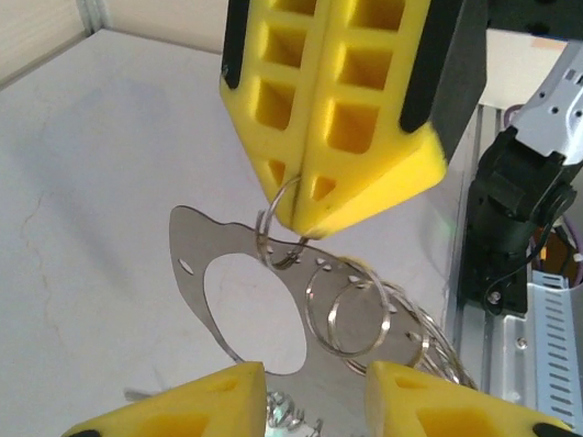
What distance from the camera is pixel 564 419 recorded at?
1.182 ft

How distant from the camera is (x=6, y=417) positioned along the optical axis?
0.355m

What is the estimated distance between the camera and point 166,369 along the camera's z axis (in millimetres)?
386

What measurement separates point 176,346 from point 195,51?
1.927 feet

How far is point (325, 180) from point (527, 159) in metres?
0.359

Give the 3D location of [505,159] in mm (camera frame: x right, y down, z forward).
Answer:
(201, -55, 396)

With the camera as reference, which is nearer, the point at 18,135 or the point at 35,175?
the point at 35,175

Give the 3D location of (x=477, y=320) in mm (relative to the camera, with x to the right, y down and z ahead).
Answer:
(188, 103, 427)

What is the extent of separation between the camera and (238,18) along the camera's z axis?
96 mm

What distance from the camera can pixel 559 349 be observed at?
15.98 inches

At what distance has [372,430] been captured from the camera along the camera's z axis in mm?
85

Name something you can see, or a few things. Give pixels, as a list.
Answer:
- keyring (307, 303)

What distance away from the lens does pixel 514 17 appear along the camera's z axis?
0.116 metres

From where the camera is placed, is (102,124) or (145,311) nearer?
(145,311)

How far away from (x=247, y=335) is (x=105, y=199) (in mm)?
257

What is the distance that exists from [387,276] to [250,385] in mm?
400

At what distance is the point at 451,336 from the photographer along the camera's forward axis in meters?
0.414

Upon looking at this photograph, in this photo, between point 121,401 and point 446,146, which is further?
point 121,401
